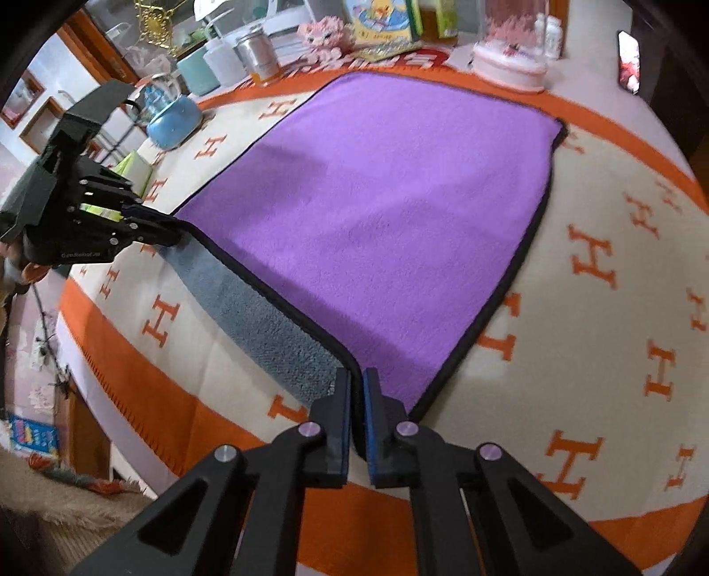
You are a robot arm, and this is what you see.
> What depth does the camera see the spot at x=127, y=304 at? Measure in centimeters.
23.3cm.
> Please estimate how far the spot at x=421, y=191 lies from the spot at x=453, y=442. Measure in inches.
6.7in.
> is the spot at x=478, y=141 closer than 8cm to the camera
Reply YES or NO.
NO.
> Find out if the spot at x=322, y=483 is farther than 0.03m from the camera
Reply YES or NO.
YES.
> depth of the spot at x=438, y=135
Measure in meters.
0.197m.
